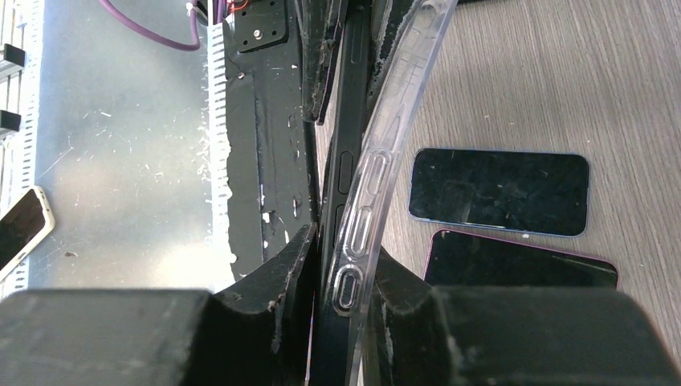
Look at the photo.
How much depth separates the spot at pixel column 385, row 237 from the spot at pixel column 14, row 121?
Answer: approx. 210 millimeters
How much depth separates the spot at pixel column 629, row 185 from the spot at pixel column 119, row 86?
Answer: approx. 215 millimeters
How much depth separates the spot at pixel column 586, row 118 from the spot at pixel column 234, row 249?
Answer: approx. 97 millimeters
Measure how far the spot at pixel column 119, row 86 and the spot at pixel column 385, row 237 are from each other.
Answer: approx. 441 millimeters
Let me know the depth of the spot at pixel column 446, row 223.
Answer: approx. 319 millimeters
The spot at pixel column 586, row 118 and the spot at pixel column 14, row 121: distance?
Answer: approx. 782 millimeters
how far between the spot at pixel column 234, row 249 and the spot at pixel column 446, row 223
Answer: approx. 234 millimeters
